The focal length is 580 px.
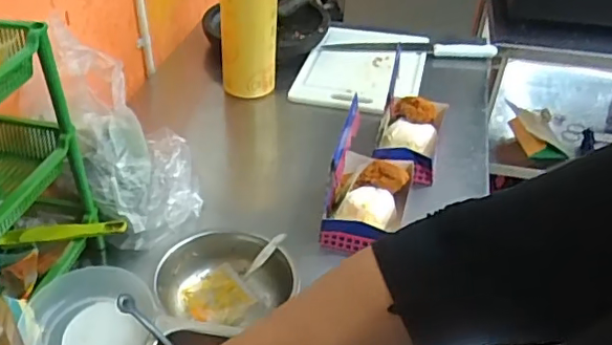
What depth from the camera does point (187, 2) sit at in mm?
1577

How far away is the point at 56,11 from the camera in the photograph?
94.9 cm

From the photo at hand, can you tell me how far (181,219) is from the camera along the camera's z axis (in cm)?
87.4

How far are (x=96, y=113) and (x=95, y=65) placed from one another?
0.319 ft

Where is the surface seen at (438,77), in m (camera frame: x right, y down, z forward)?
(0.289, -0.214, 1.374)

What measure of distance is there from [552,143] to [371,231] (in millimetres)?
1078

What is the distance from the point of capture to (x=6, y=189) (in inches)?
29.15

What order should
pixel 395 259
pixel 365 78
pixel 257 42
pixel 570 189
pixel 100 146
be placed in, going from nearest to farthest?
pixel 570 189
pixel 395 259
pixel 100 146
pixel 257 42
pixel 365 78

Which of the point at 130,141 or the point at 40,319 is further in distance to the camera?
the point at 130,141

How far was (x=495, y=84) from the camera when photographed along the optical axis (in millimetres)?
1456

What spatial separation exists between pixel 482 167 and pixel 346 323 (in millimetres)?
701

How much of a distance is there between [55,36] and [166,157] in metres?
0.243

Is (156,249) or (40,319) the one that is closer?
(40,319)

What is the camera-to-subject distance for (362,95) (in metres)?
1.192

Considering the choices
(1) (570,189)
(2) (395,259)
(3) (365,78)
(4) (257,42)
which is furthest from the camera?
(3) (365,78)

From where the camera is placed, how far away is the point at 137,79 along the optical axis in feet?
4.079

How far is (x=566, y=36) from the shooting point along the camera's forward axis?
1433 mm

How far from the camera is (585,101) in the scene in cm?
195.9

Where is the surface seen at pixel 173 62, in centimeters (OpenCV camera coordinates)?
(-31.1, -25.6, 132.7)

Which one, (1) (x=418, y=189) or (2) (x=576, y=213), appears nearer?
(2) (x=576, y=213)

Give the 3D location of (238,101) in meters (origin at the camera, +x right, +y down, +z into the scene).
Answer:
(-0.143, -0.147, 1.197)

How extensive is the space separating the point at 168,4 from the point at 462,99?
782 mm

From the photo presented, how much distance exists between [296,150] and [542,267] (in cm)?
68.1
